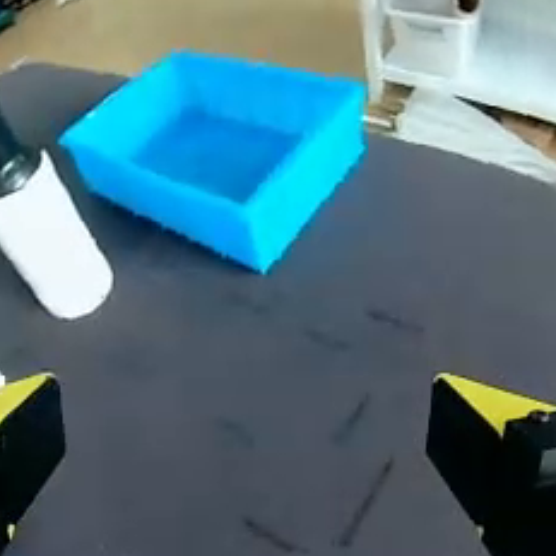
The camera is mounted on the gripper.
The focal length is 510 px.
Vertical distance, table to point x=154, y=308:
0 centimeters
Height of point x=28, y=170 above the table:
13 centimeters
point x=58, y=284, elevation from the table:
4 centimeters
